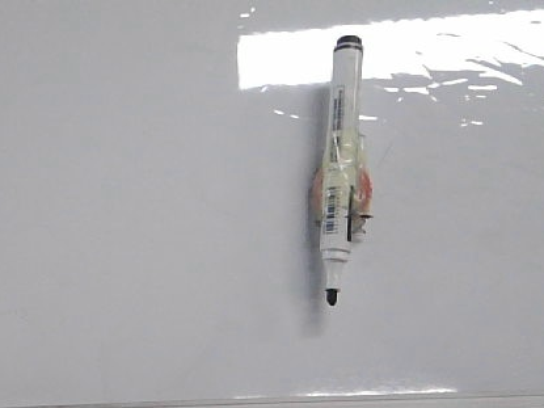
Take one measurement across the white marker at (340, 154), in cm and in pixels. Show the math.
Real span: about 13.4 cm
Edges: (337, 293), (343, 37)
Apparent span = sqrt((343 - 337)^2 + (293 - 37)^2) = 256 px
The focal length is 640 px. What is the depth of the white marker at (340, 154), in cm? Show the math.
Depth = focal length * real span / apparent span = 640 * 13.4 / 256 = 33.5 cm
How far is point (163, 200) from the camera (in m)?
0.34
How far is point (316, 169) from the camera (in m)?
0.34
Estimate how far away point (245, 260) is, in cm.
32.8
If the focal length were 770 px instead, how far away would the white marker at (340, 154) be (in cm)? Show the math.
Depth = focal length * real span / apparent span = 770 * 13.4 / 256 = 40.3 cm
